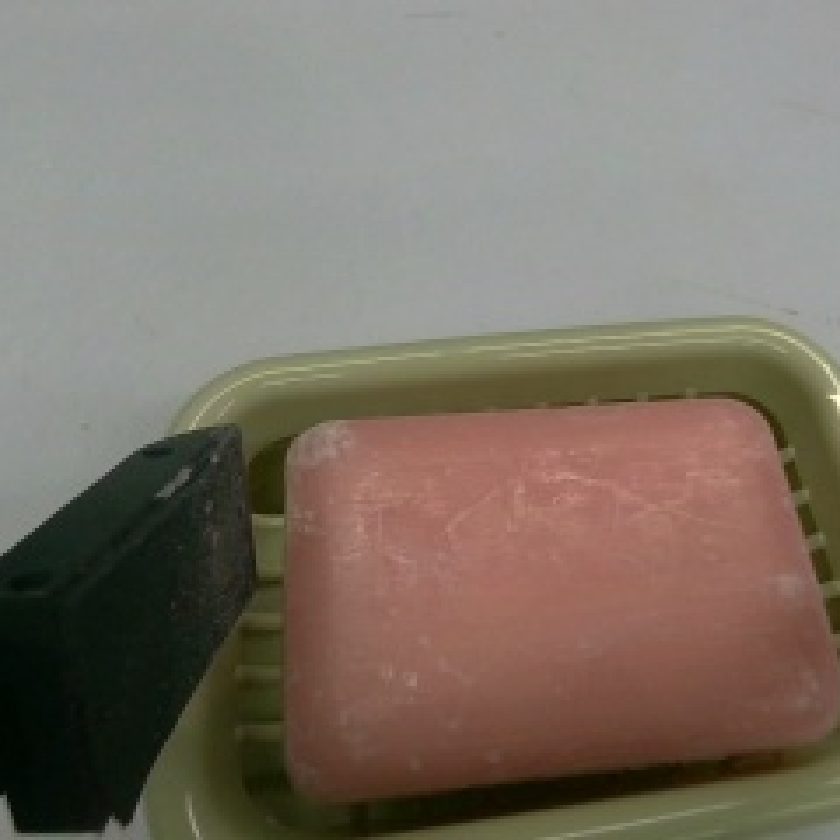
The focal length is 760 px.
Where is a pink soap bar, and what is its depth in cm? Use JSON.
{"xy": [558, 621], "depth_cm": 10.2}
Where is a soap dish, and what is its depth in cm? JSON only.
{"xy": [218, 796], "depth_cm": 10.3}
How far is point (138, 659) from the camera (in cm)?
6.9
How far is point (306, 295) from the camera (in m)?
0.177
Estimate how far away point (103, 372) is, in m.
0.163
